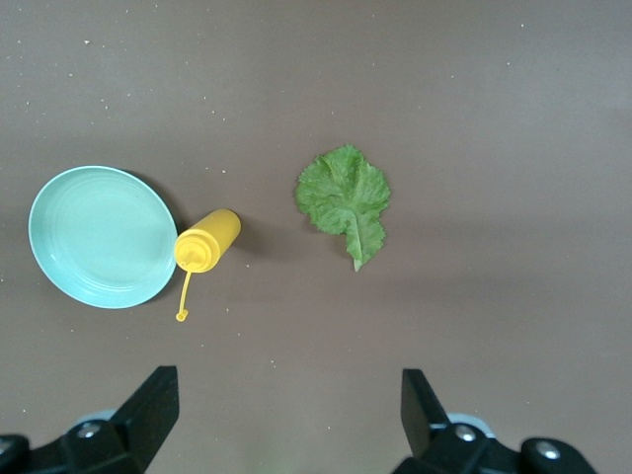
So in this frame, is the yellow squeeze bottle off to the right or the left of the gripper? left
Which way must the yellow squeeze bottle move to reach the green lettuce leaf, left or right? right
